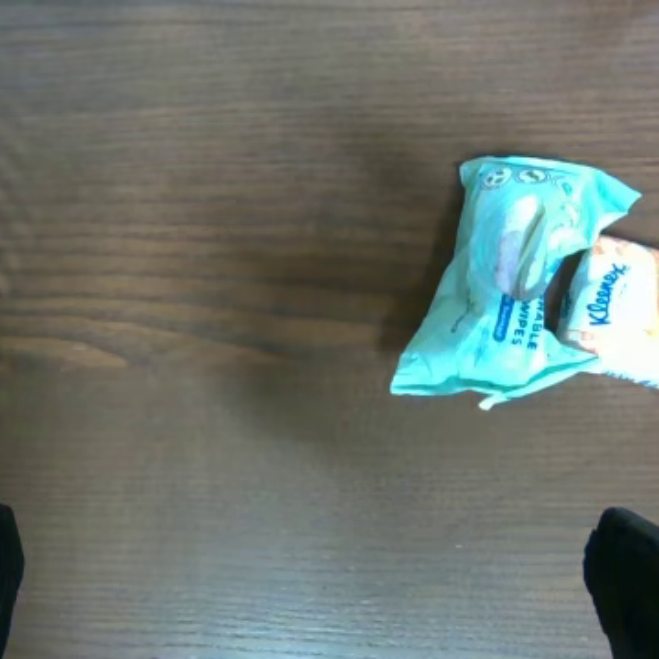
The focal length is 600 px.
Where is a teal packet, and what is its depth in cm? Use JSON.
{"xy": [484, 348], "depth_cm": 22.7}
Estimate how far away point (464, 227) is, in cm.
25.2
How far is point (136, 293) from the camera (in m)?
0.290
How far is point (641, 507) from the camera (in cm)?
24.7
